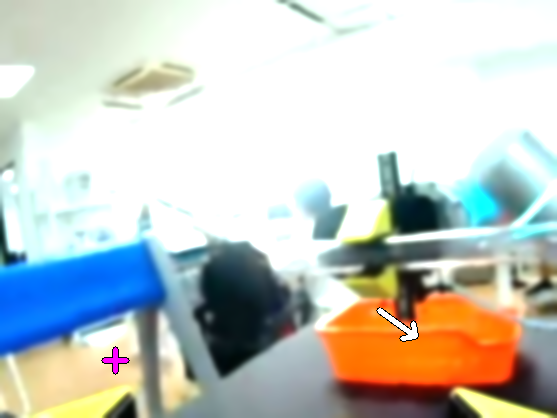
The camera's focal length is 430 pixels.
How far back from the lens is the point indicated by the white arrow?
1.7 ft
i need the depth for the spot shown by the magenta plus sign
10.8 ft
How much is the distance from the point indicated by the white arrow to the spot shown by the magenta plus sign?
11.1 ft
